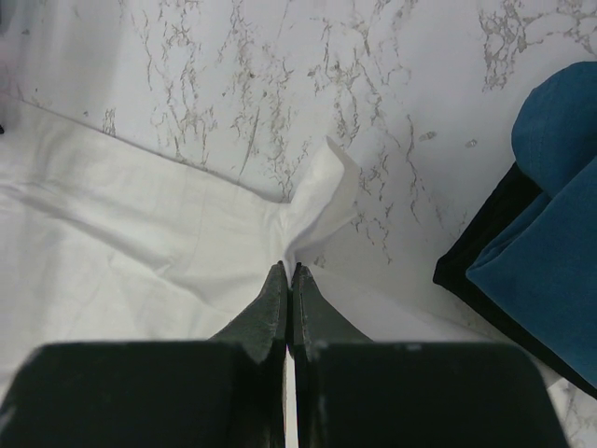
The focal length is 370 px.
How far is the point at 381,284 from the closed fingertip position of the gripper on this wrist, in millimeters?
117

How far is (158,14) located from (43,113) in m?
0.17

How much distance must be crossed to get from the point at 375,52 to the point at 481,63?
6.6 centimetres

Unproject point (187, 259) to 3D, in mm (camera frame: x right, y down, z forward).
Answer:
(-93, 29, 309)

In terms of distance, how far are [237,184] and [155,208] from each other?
3.39 inches

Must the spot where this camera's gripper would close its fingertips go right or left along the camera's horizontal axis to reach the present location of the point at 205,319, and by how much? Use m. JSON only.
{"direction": "left", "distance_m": 0.074}

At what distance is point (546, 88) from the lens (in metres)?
0.18

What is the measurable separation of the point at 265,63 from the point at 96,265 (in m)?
0.25

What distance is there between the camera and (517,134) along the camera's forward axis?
18.7 cm

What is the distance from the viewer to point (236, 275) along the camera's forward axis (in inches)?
11.46

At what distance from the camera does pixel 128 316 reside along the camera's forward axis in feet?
1.11

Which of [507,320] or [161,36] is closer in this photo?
[507,320]

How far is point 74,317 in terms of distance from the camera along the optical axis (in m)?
0.37

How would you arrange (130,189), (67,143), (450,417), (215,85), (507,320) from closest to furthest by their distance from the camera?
(450,417) → (507,320) → (215,85) → (130,189) → (67,143)

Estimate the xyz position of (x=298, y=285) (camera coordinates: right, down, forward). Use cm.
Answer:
(0.1, 2.0, 12.1)

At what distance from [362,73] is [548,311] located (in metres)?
0.18

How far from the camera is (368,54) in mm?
245

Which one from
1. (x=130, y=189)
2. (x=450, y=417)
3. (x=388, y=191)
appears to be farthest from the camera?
(x=130, y=189)

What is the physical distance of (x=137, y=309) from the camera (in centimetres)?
33.2

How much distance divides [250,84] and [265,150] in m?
0.05

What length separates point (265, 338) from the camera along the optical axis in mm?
80

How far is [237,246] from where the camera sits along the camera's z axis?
290 mm

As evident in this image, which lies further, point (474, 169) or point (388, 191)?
point (388, 191)

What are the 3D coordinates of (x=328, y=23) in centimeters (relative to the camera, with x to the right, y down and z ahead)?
(2.2, -14.1, 25.4)

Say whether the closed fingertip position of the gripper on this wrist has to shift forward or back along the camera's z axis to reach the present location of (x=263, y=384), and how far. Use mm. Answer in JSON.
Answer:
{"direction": "back", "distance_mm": 101}

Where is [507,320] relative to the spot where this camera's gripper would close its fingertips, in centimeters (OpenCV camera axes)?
(11.7, 3.1, 4.8)
